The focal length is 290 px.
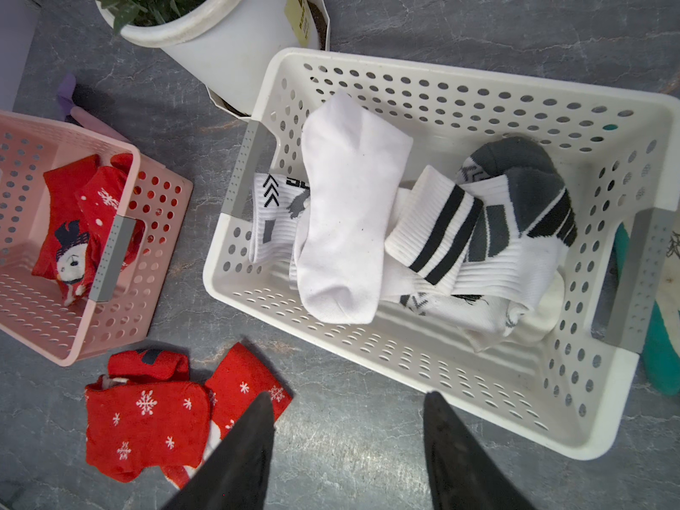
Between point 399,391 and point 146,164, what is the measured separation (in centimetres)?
32.2

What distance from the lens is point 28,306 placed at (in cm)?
37.3

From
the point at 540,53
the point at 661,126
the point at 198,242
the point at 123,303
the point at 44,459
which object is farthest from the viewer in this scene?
the point at 44,459

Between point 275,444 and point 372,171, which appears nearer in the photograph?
point 372,171

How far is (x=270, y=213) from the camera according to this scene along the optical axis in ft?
0.88

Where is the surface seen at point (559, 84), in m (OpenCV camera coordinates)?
(0.144, -0.104, 0.180)

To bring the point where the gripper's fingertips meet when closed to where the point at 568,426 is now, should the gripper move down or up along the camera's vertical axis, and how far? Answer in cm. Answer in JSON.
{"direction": "down", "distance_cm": 5.1}

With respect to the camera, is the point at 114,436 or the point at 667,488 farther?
the point at 114,436

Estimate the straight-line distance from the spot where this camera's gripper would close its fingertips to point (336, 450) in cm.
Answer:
22.5

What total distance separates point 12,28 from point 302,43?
59.7cm

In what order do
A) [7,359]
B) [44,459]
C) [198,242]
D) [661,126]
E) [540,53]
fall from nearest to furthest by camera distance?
[661,126] → [540,53] → [198,242] → [44,459] → [7,359]

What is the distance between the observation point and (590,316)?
0.19 m

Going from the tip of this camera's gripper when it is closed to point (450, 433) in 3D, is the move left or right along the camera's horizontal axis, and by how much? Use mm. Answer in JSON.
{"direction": "right", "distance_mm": 27}

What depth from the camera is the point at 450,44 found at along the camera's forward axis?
286 millimetres

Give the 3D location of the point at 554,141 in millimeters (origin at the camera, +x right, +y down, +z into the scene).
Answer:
(175, -86, 226)

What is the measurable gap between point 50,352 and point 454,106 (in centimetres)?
43.0

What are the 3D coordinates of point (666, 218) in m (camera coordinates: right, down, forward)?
(0.187, -0.019, 0.159)

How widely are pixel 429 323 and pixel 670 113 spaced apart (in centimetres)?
20.5

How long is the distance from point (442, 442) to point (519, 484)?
0.23m

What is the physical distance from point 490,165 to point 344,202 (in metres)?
0.12

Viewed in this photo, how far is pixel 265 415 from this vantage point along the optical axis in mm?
90

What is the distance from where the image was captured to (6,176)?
387mm

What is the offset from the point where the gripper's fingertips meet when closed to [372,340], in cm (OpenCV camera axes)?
(2.6, 1.9, 14.8)

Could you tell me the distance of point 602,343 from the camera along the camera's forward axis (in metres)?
0.17

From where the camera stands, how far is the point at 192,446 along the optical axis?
0.31 m

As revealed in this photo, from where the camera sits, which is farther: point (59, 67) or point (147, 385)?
point (59, 67)

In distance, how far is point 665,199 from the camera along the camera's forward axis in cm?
15.9
